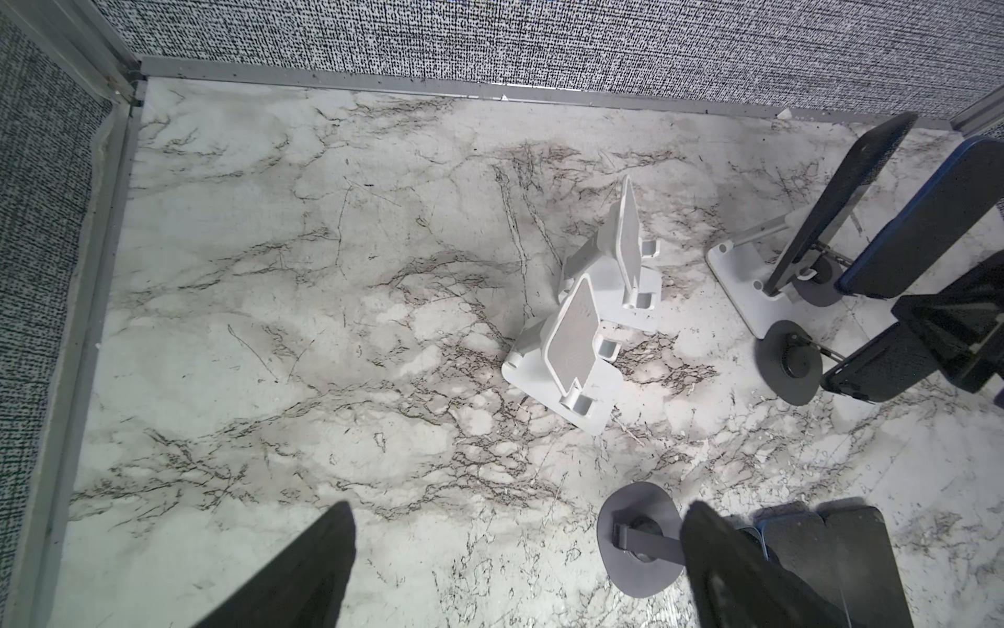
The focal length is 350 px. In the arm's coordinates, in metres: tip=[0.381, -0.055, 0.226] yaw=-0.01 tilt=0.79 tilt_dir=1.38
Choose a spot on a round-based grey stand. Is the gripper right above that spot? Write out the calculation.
Round-based grey stand: at (779, 378)
Spot straight below the gripper: (465, 468)
Error right in the picture ≈ 0.330 m
Error up in the picture ≈ 0.081 m
Picture right, in the arm's axes = (cos(yaw), sin(yaw)) = (cos(-0.01), sin(-0.01)) = (1.000, -0.010)
Picture up, in the arm's axes = (-sin(yaw), cos(yaw)) = (0.010, 1.000)
Move = error right · picture right + error up · picture up = 0.330 · (1.000, -0.010) + 0.081 · (0.010, 1.000) = (0.331, 0.078) m
New position = tip + move = (0.381, -0.055) + (0.331, 0.078) = (0.712, 0.023) m
Distance to move = √(0.331² + 0.078²) = 0.340 m
Lined up (within 0.02 m)? 0.340 ≥ 0.02, so no
